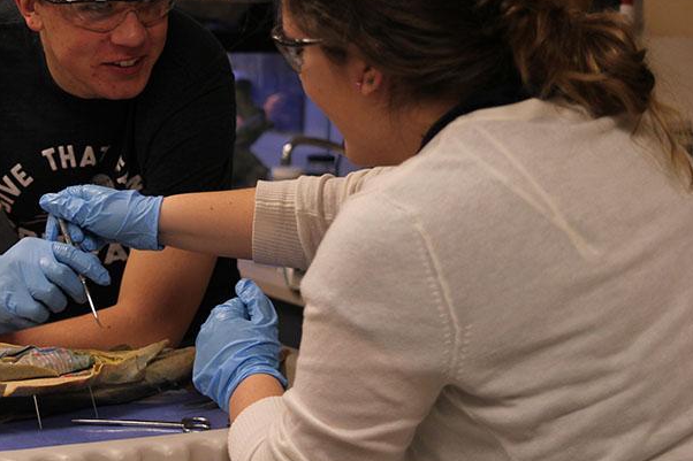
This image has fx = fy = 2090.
[request] Please report the distance between the lens and the blue latex glove at [32, 282]. Measure in meters.
[reply] 1.98 meters.
